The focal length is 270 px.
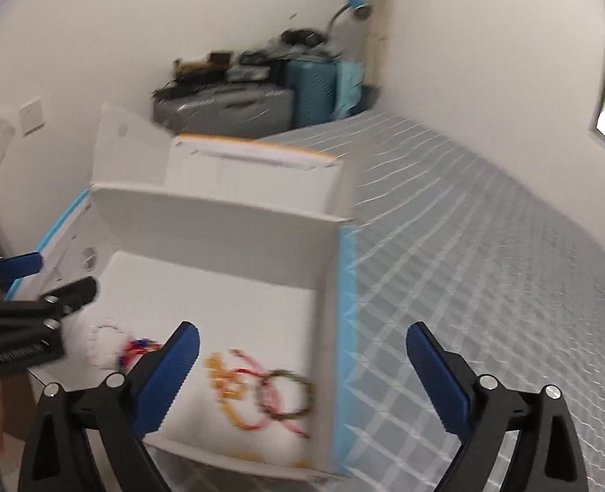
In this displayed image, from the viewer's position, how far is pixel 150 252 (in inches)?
13.18

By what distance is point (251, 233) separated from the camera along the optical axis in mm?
292

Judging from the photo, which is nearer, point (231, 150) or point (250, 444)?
point (250, 444)

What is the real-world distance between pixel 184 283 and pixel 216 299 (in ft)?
0.171

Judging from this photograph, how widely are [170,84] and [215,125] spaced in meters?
0.269

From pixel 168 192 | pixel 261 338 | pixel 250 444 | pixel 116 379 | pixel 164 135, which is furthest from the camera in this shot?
pixel 164 135

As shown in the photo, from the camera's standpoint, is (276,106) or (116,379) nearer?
(116,379)

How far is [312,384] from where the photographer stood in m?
0.254

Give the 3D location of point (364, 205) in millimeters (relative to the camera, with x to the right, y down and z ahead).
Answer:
(134, -87, 557)

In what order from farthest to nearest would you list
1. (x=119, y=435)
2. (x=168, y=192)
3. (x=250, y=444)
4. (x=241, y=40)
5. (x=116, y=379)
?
(x=241, y=40) → (x=168, y=192) → (x=250, y=444) → (x=116, y=379) → (x=119, y=435)

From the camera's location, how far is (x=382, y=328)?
1.056 ft

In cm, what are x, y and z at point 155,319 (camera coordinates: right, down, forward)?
(-18.2, 8.9, 28.1)

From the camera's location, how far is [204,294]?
1.051 ft

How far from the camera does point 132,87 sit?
2.031ft

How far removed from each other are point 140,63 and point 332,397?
0.982 meters

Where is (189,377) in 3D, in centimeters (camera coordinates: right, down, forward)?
(-12.2, 13.9, 24.0)

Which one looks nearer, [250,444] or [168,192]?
[250,444]

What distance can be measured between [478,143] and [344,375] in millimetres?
1147

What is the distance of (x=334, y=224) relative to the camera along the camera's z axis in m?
0.271

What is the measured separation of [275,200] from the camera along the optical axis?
49.0 centimetres

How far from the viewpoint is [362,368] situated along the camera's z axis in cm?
27.6

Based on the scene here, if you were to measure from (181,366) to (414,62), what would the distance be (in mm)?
1318

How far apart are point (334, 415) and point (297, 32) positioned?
1.154 metres
